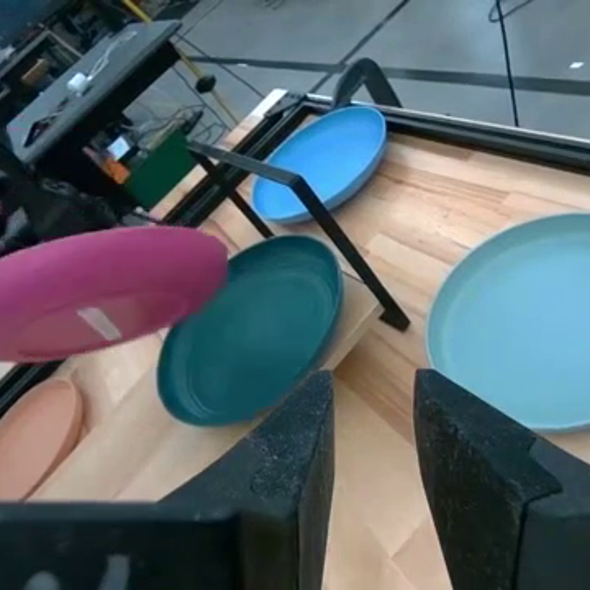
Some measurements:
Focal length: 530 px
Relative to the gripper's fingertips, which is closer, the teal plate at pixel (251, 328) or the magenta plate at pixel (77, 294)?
the magenta plate

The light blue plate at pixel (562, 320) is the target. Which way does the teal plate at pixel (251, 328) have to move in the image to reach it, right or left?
right

